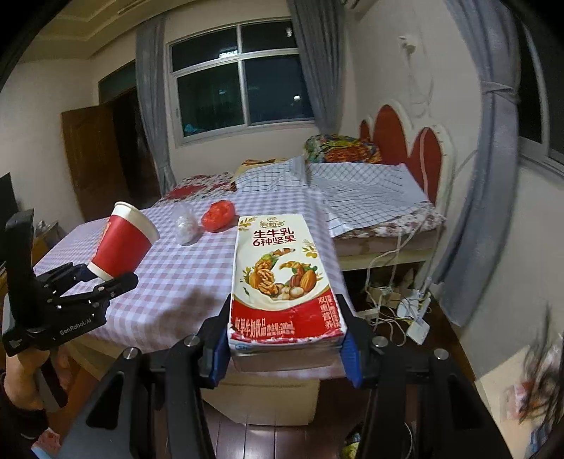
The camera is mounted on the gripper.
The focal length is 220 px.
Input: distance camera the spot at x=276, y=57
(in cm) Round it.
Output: 172 cm
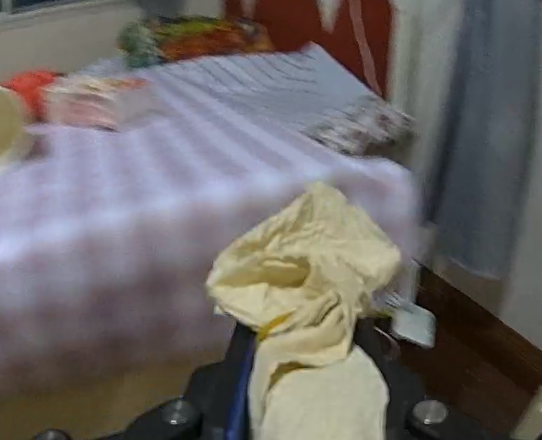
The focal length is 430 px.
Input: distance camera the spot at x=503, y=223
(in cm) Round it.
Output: 83 cm
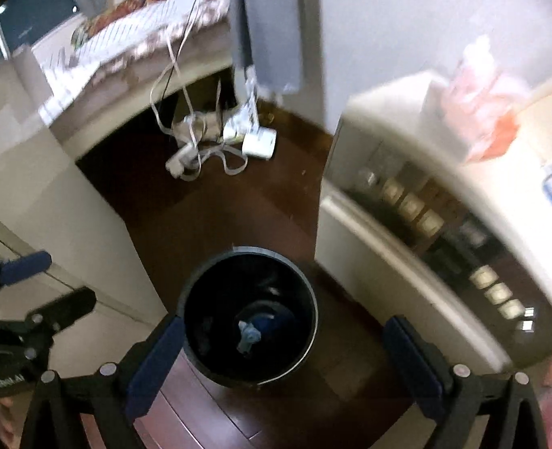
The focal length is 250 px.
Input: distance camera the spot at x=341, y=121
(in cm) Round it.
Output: 31 cm
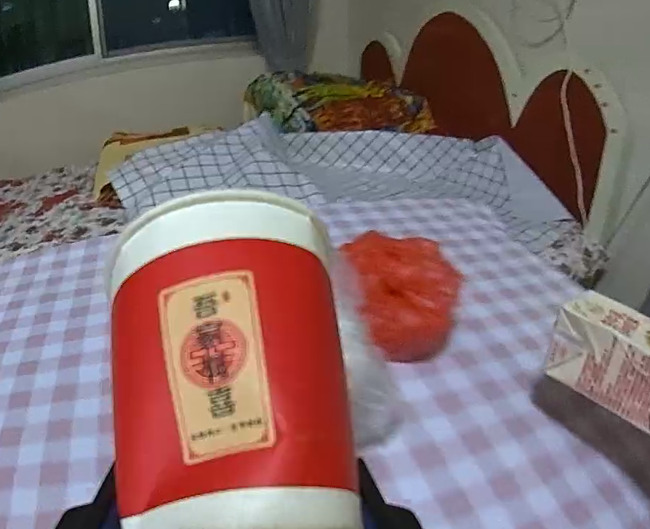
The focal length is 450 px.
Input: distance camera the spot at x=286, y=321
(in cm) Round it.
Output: 9 cm
